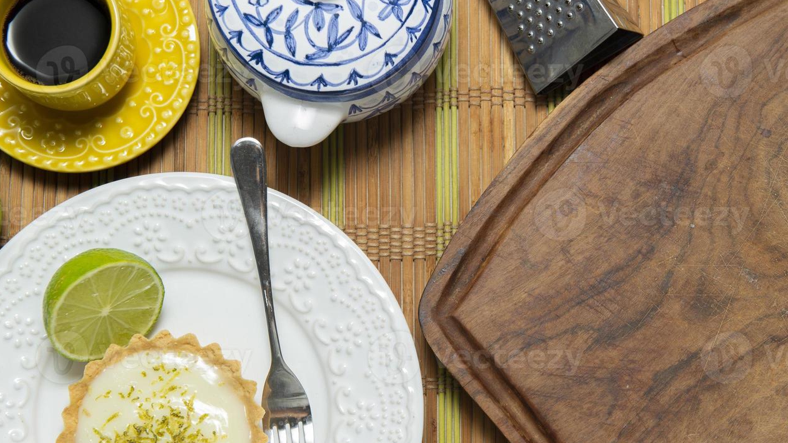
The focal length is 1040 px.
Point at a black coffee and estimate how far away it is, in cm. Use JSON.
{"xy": [56, 32], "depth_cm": 44.3}
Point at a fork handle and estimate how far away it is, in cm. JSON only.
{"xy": [257, 222], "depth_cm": 44.7}
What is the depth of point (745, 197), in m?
0.45
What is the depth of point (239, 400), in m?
0.45
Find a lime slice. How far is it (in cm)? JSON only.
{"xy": [100, 302], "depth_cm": 43.6}
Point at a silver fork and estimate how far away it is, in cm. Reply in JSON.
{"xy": [279, 377], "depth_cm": 45.0}
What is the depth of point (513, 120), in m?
0.48
